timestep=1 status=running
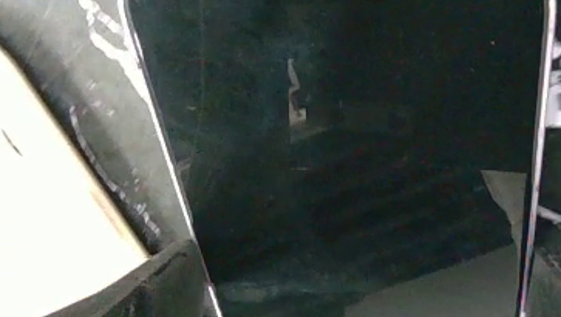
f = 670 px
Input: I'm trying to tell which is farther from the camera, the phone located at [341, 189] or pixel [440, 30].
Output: The phone located at [341, 189]
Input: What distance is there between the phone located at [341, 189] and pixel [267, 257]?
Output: Approximately 1.0 inches
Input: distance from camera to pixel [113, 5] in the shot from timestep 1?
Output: Approximately 6.1 inches
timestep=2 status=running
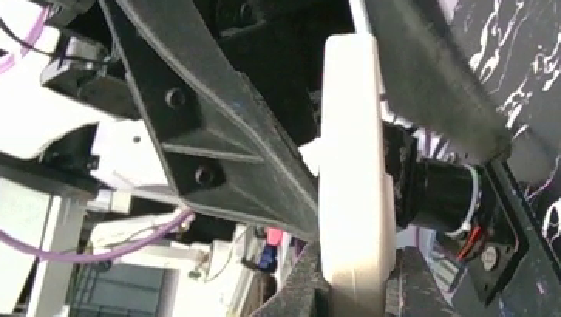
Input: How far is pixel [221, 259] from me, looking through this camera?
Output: Approximately 62.2 inches
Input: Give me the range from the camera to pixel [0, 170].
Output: Approximately 22.3 inches
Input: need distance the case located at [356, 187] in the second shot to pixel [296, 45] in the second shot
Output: Approximately 5.5 inches
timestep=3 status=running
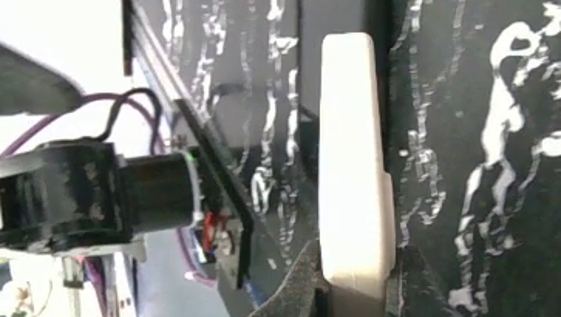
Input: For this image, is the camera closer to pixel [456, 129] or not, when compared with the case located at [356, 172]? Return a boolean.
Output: False
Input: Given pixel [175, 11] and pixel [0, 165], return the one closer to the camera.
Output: Pixel [0, 165]
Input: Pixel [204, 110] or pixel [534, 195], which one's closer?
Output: Pixel [534, 195]
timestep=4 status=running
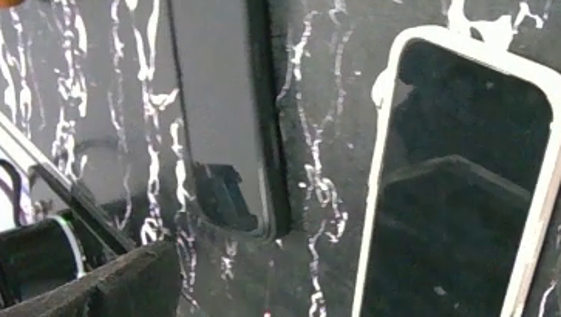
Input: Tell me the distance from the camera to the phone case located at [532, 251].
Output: Approximately 8.6 inches
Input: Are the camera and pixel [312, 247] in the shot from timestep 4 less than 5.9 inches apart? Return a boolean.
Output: False
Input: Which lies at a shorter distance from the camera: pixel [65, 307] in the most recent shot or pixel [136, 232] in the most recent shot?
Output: Pixel [65, 307] in the most recent shot
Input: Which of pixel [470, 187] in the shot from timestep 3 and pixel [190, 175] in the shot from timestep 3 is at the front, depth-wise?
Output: Pixel [470, 187] in the shot from timestep 3
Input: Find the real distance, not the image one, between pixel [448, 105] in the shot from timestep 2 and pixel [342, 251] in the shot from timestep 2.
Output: Approximately 4.7 inches
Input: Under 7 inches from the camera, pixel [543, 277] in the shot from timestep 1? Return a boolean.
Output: True
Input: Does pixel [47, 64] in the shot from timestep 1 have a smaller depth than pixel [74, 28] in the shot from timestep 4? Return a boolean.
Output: True
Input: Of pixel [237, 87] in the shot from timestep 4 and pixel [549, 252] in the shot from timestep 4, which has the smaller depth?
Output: Pixel [549, 252] in the shot from timestep 4
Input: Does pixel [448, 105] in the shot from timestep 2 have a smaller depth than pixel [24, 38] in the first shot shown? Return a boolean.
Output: False
